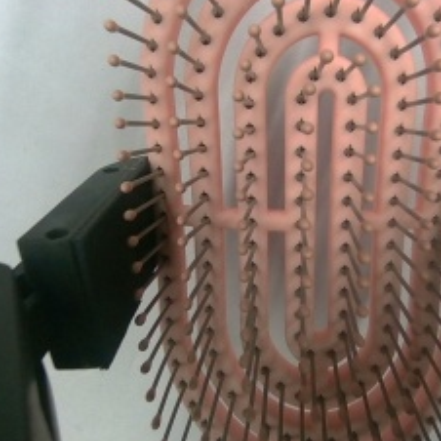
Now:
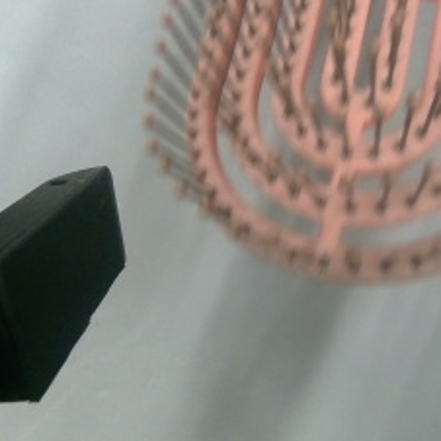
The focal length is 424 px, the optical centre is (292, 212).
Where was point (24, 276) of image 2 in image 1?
on the gripper
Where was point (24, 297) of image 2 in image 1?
on the gripper
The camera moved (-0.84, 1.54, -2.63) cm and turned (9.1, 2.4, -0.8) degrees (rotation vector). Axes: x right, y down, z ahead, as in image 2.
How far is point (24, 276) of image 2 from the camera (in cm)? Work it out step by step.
In image 1: it moves with the camera, so can't triangulate
Estimated depth ~ 6.2 cm
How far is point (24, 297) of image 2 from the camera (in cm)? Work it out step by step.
In image 1: it moves with the camera, so can't triangulate
Estimated depth ~ 6.2 cm
